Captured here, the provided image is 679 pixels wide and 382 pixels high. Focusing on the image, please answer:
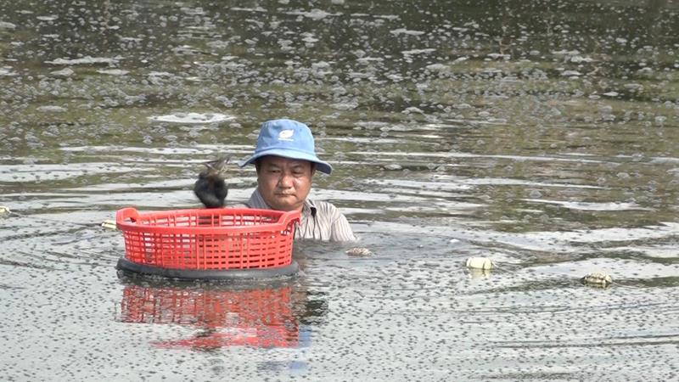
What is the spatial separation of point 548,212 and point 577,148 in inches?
165

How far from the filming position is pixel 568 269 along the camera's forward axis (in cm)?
1480

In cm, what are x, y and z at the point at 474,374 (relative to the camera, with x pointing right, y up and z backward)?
(53, -71, -1101)

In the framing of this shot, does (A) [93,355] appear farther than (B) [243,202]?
No

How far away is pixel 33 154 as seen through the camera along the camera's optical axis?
19.8 meters

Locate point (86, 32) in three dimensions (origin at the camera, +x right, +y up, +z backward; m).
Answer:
(-2.70, 1.69, -30.23)

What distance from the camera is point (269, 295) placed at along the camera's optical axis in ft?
43.8

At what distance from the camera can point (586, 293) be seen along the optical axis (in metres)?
13.8

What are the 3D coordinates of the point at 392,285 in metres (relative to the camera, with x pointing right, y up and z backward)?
(0.26, -0.47, -13.98)

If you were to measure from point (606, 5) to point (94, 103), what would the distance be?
14255mm

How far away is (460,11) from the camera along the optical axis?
1372 inches

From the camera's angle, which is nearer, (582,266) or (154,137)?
(582,266)

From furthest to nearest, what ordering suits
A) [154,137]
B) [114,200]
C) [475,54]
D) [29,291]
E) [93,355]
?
1. [475,54]
2. [154,137]
3. [114,200]
4. [29,291]
5. [93,355]

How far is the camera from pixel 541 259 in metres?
15.3

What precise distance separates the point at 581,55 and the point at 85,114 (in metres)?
8.85

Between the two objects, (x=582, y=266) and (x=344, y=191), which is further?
(x=344, y=191)

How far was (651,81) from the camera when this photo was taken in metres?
27.6

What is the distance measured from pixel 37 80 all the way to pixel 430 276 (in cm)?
1118

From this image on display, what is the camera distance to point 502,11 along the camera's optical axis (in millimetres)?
35156

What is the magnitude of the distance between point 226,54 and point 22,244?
13.1m

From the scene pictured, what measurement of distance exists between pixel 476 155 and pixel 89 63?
6.90 m

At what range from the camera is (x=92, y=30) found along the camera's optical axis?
1201 inches

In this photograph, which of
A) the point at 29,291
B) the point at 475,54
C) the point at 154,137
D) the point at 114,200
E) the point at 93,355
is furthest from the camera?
the point at 475,54
